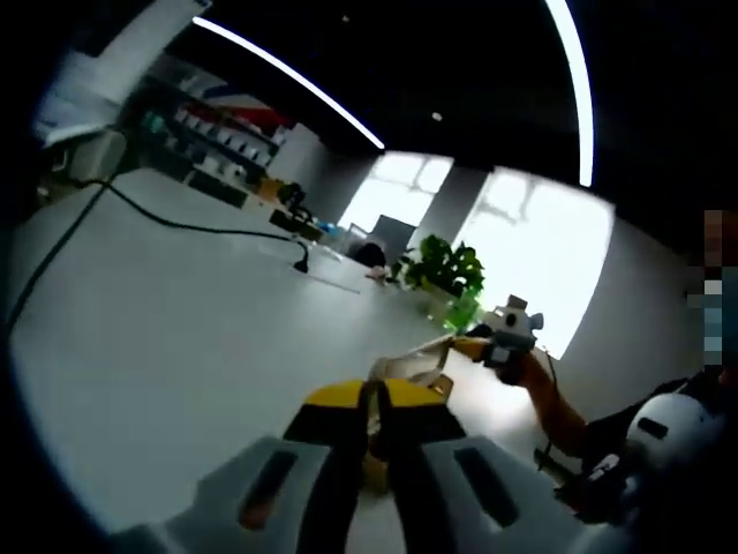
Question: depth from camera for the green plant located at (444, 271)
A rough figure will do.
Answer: 1.0 m.

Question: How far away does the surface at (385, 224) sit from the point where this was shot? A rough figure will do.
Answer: 3.3 m.

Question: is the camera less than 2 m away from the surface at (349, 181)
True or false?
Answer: False.

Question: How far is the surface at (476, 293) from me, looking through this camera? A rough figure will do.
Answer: 1.0 m.

